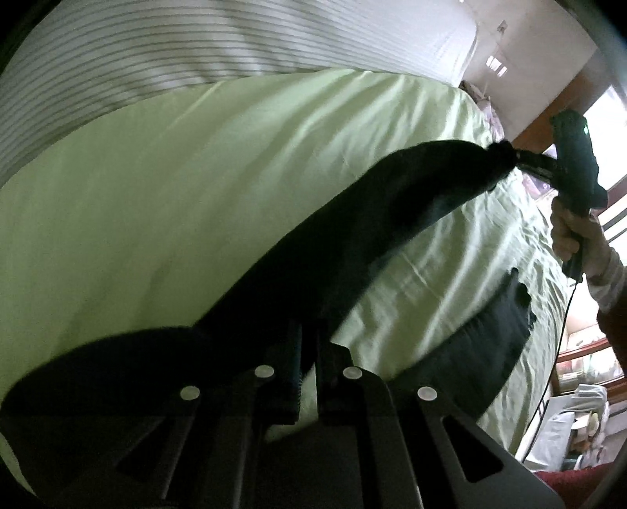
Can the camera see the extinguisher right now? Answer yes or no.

no

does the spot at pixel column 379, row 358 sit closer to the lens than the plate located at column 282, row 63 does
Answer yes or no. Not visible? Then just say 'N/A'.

N/A

